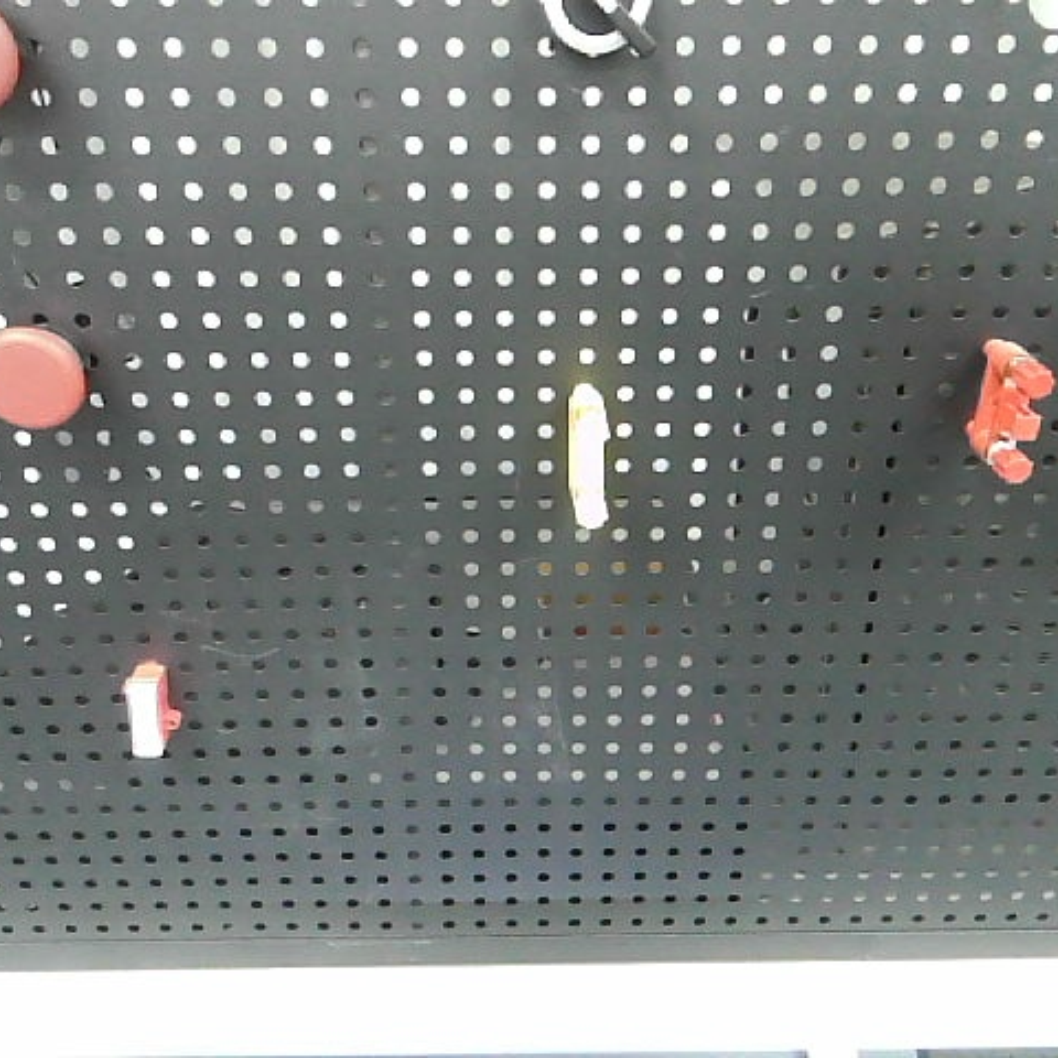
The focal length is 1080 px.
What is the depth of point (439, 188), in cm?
39.2
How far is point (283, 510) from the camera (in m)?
0.447
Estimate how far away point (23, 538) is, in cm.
45.2
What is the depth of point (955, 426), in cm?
43.9
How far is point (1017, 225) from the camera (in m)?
0.404
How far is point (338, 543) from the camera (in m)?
0.455
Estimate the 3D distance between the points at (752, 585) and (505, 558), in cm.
10.7
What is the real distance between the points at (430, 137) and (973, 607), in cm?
30.2
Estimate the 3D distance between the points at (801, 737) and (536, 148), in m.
0.286
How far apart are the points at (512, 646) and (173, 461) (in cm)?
16.3
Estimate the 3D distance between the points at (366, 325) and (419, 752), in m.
0.203
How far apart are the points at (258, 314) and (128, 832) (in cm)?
27.0
